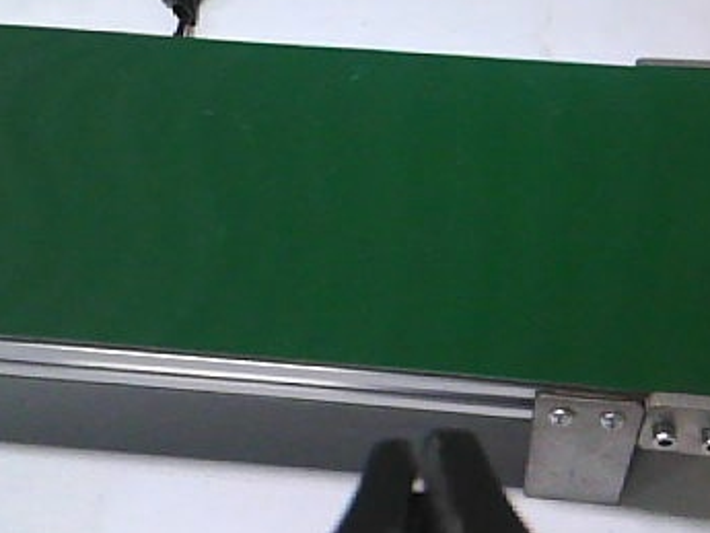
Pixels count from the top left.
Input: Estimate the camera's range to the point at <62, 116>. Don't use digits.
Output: Thirty-nine centimetres
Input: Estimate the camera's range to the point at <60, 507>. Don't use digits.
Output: Thirty-seven centimetres
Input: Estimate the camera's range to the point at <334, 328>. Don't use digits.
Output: Thirty-two centimetres
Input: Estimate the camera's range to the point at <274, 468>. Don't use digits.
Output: Thirty-seven centimetres
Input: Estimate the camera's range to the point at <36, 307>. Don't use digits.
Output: Thirty-four centimetres
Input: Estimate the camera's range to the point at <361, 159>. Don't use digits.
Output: Thirty-seven centimetres
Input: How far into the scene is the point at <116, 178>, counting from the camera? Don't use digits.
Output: Thirty-seven centimetres
